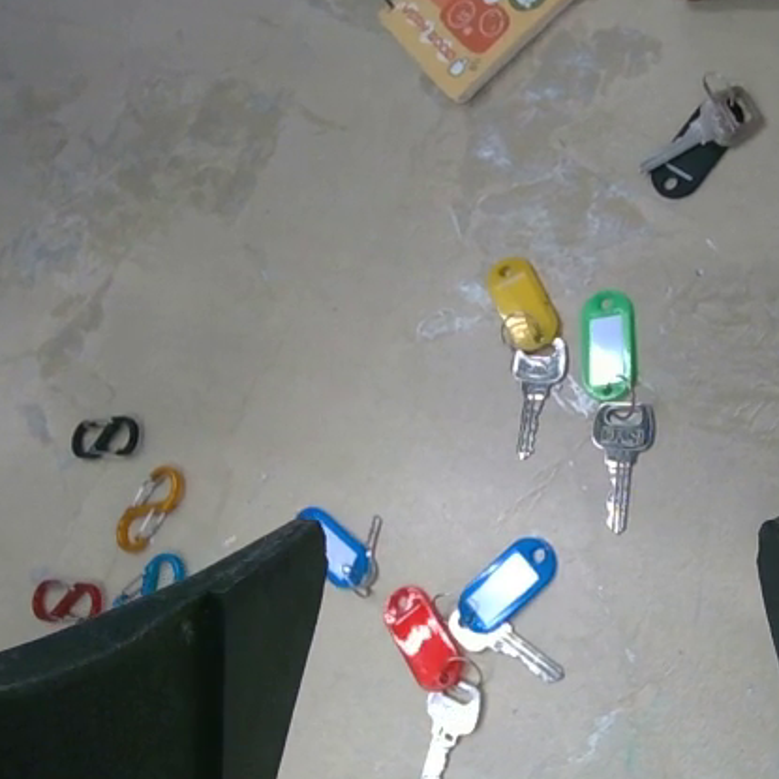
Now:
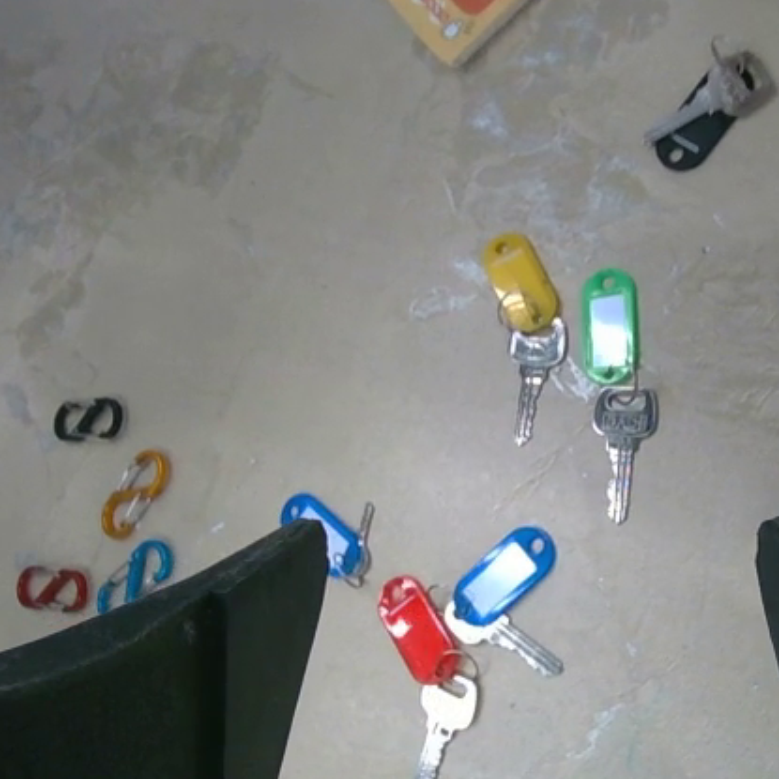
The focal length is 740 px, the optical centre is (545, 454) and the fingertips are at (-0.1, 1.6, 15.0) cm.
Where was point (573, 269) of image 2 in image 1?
[573, 291]
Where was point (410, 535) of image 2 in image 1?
[416, 547]
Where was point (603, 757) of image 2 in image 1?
[603, 760]
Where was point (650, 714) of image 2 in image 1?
[648, 718]
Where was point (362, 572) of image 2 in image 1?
[370, 583]
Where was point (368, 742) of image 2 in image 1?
[375, 749]
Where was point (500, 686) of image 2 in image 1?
[503, 692]
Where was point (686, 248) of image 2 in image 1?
[680, 271]
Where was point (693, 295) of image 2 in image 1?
[687, 315]
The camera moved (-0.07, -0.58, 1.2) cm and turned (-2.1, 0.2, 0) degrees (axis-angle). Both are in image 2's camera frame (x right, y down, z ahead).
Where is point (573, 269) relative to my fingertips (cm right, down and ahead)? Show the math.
In image 1: (573, 291)
Lens distortion: small
With the camera's turn undone = (573, 291) rotated by (2.1, -0.2, 0) degrees = (571, 262)
Disparity in y = 262 - 269 = -7 px, too small to triangulate
Depth by eye: about 30.8 cm
Right of the camera = (x - centre x) * depth / focal length = (573 - 545) * 30.8 / 740 = 1.2 cm
Down from the camera = (y - centre y) * depth / focal length = (269 - 454) * 30.8 / 740 = -7.7 cm
Offset = (right, down, depth) - fingertips = (1.2, -7.7, 30.8) - (-0.1, 1.6, 15.0) = (1.3, -9.3, 15.8) cm
Would the fingertips close on that exact spot? no
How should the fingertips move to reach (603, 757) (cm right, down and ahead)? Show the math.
In image 1: (603, 760)
Lens distortion: small
With the camera's turn undone = (603, 760) rotated by (2.1, -0.2, 0) degrees = (600, 729)
Disparity in y = 729 - 757 = -28 px
Pixels from centre = 729 - 454 = 275 px
Depth = (focal length * move down - pixels from centre * move ahead) / disparity = (740 * (-0.58) - 275 * 1.2) / (-28) = (-429.2 - 330) / (-28) = -759.2 / (-28) = 27.1 cm
Right of the camera = (x - centre x) * depth / focal length = (603 - 545) * 27.1 / 740 = 2.1 cm
Down from the camera = (y - centre y) * depth / focal length = (757 - 454) * 27.1 / 740 = 11.1 cm
Offset = (right, down, depth) - fingertips = (2.1, 11.1, 27.1) - (-0.1, 1.6, 15.0) = (2.2, 9.5, 12.1) cm
Would the fingertips close on that exact spot? no
